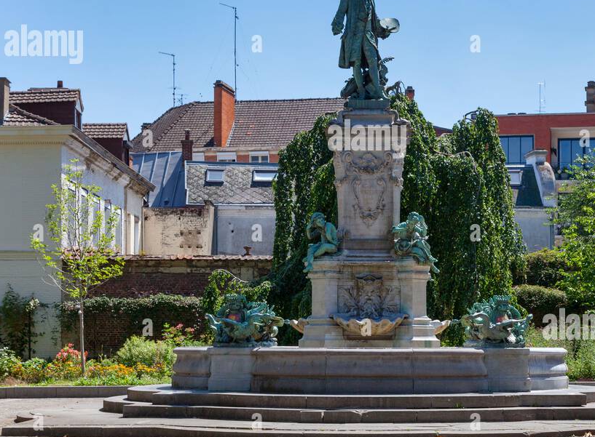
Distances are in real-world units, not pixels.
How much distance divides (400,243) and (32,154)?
782 inches

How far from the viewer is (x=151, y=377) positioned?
81.8ft

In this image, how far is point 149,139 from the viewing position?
66.9m

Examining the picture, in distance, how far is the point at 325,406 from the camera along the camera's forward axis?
51.1 feet

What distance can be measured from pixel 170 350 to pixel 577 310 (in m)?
13.8

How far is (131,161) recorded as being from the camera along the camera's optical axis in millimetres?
54100

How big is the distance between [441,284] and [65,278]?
9.86m

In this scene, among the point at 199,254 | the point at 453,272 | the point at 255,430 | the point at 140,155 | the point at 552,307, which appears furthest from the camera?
the point at 140,155

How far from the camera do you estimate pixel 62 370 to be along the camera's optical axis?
88.7 feet

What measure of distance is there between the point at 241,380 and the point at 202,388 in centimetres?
93

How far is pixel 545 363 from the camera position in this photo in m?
17.4

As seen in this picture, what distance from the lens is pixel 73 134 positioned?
121 feet

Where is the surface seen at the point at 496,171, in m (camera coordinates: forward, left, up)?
(30.74, -5.02, 1.19)

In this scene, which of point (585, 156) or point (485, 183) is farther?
point (585, 156)

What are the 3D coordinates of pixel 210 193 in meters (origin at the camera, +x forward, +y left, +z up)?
(52.13, 3.66, 1.05)

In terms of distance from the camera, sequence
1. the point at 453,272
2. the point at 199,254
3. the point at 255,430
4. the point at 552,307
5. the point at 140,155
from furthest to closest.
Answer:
1. the point at 140,155
2. the point at 199,254
3. the point at 552,307
4. the point at 453,272
5. the point at 255,430

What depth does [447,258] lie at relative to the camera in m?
28.7

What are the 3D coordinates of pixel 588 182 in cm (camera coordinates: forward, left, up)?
(4093, -982, 120)

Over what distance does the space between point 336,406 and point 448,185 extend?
14.0 m

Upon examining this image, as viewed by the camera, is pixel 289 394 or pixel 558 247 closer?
pixel 289 394

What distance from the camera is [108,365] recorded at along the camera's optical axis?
89.3 feet

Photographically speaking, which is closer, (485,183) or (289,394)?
(289,394)

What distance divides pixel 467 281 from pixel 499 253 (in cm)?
160
